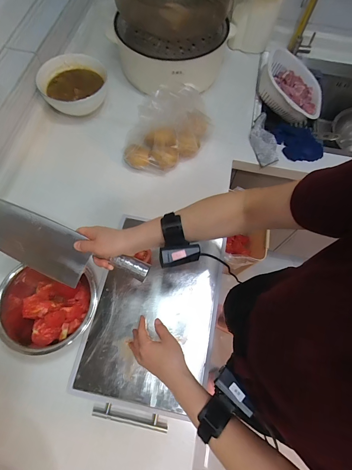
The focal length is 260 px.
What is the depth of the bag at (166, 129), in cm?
68.9
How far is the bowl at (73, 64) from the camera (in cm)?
78.4
